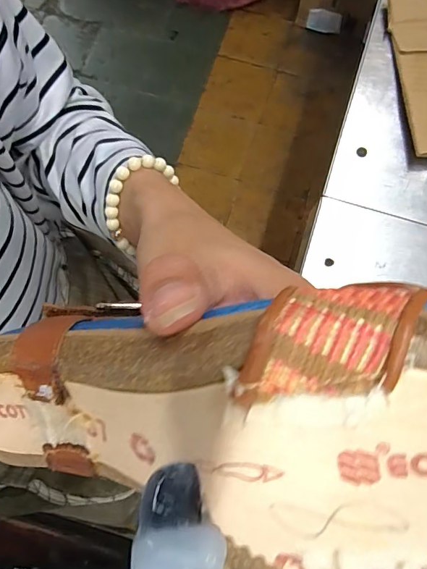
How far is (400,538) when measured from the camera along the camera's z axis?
0.100m

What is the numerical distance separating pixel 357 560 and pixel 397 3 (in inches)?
20.64

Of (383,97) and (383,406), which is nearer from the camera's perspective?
(383,406)

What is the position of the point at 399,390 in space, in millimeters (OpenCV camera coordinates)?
(39, 22, 87)

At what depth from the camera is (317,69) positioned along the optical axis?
1.362 meters

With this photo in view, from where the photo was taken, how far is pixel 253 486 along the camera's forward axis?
4.15 inches

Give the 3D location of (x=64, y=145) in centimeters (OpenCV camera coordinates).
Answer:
(-10.1, -9.6, 29.2)

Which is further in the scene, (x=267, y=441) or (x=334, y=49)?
(x=334, y=49)

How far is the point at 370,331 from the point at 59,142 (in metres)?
0.270

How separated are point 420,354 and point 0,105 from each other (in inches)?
9.68

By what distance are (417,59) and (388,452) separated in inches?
17.98

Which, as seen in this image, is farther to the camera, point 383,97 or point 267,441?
point 383,97

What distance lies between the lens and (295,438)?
9.8 centimetres

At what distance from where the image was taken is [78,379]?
0.140 meters

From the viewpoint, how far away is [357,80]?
441mm

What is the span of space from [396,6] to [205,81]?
1.051 meters

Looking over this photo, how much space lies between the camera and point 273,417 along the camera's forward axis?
0.317 ft

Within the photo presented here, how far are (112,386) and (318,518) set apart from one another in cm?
6.5

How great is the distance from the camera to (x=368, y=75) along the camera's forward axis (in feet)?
1.415

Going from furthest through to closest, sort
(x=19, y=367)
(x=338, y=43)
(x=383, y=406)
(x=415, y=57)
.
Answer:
(x=338, y=43) → (x=415, y=57) → (x=19, y=367) → (x=383, y=406)

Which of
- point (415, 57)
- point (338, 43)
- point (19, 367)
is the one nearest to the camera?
point (19, 367)

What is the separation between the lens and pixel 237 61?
4.524ft

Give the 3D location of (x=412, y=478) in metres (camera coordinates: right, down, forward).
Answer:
(0.045, 0.044, 0.095)
